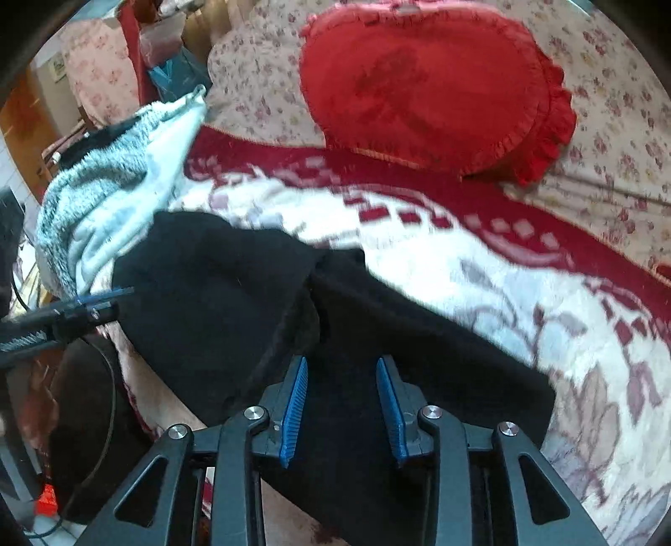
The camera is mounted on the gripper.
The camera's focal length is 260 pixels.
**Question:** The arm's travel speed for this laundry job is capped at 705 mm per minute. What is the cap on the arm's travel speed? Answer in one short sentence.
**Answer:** The arm's travel speed is capped at 705 mm per minute.

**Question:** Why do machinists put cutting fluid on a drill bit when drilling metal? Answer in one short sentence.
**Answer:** It cools and lubricates the bit so that it cuts better and lasts longer.

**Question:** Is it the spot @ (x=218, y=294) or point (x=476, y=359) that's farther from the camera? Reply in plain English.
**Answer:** The spot @ (x=218, y=294) sits farther back.

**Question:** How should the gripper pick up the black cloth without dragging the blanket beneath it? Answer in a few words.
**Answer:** Pinch a raised fold, lift gently

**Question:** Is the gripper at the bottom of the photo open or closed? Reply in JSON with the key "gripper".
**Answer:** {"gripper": "open"}

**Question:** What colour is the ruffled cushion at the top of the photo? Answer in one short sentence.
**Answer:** The ruffled cushion is red.

